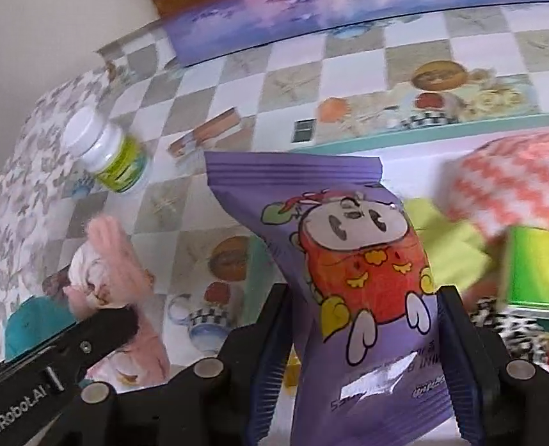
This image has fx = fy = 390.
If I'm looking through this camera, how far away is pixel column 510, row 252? approx. 176 mm
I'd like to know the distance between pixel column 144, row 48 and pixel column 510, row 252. approx. 557 mm
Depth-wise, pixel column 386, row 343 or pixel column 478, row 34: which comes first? pixel column 386, row 343
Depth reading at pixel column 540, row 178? approx. 180 mm
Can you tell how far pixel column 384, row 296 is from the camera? approx. 85 mm
